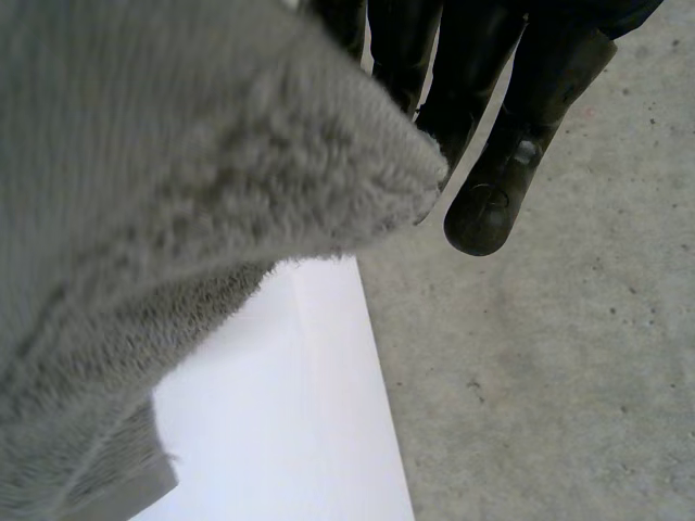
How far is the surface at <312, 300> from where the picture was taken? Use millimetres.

439 millimetres

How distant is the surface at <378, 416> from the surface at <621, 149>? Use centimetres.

38.8 centimetres

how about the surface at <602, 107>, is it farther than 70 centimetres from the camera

no

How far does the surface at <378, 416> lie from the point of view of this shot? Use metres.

0.494 metres

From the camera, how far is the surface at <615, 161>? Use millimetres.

436 millimetres

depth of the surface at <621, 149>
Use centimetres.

43.4 centimetres

